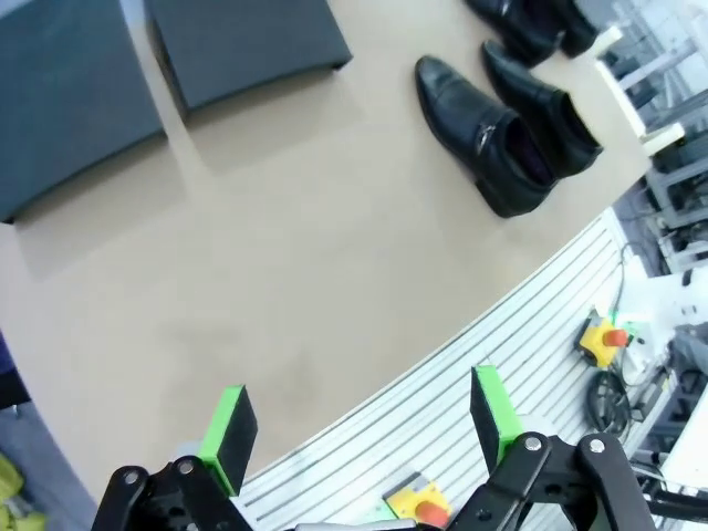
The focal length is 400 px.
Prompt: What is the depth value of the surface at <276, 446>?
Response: 41.4 centimeters

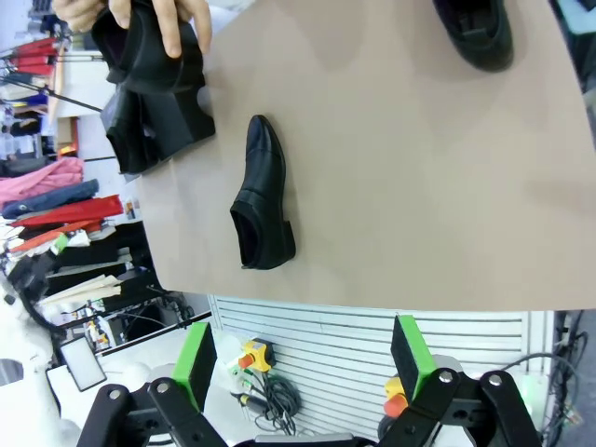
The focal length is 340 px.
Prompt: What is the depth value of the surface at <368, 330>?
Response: 71.5 centimeters

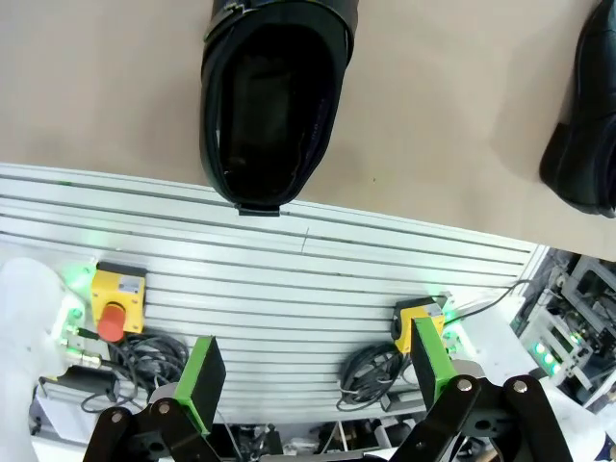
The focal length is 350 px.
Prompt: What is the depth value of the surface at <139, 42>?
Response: 20.3 centimeters

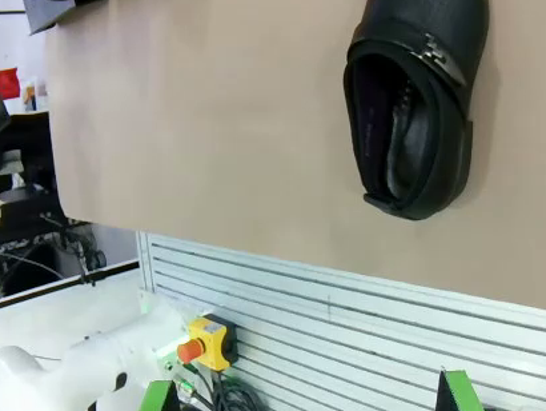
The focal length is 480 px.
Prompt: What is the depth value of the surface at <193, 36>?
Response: 58.2 centimeters

